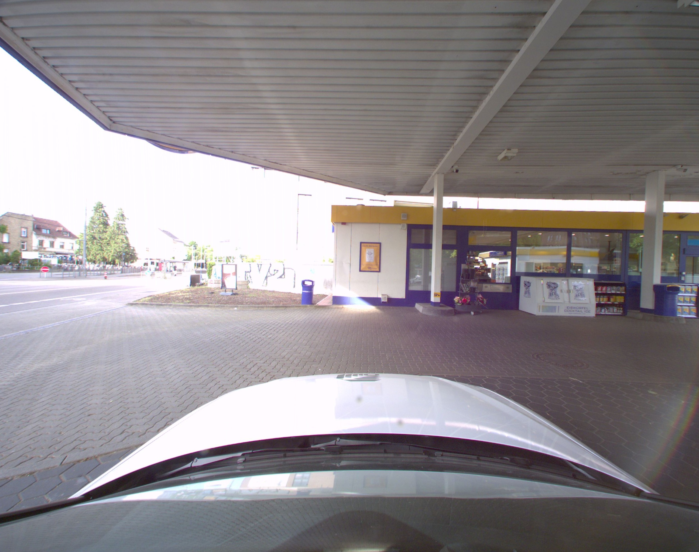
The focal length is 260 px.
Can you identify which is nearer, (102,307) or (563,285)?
(563,285)

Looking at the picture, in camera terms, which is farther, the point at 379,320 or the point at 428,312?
the point at 428,312

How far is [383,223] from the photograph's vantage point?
9207 millimetres

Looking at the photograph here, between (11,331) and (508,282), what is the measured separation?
48.4 feet

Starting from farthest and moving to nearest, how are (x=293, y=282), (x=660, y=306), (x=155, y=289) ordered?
(x=155, y=289)
(x=293, y=282)
(x=660, y=306)

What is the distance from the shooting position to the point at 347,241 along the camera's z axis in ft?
30.7

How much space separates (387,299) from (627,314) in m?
7.75

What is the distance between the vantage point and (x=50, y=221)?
69300 millimetres

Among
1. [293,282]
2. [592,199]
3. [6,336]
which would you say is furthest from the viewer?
[293,282]

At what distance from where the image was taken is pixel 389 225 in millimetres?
9336

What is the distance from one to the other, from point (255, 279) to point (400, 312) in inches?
510

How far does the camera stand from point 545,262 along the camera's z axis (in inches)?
545

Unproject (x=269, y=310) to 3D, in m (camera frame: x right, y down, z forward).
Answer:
(-3.00, 1.24, 9.20)

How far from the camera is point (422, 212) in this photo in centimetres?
920

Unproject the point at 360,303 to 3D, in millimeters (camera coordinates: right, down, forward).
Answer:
(215, 1052, 9427)

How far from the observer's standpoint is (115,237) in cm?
6303

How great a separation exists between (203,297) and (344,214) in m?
7.63

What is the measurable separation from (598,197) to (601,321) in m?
6.03

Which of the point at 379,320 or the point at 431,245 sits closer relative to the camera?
the point at 379,320

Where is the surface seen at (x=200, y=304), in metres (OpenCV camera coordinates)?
(-5.95, 1.14, 10.10)

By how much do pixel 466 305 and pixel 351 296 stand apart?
382 centimetres

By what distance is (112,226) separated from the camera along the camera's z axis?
62.8m

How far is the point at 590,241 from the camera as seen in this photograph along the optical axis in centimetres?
1189
